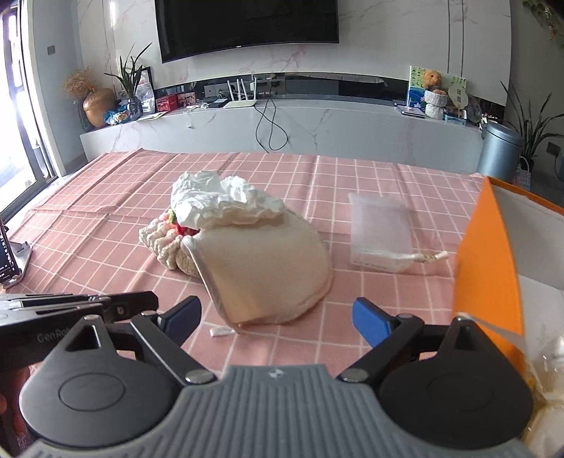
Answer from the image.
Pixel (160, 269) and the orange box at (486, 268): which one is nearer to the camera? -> The orange box at (486, 268)
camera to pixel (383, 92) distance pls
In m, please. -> 1.410 m
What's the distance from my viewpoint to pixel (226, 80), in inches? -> 63.2 in
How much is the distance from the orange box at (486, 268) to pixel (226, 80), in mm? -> 1910 mm
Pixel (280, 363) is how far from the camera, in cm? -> 21.3 cm
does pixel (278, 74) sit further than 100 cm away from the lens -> Yes
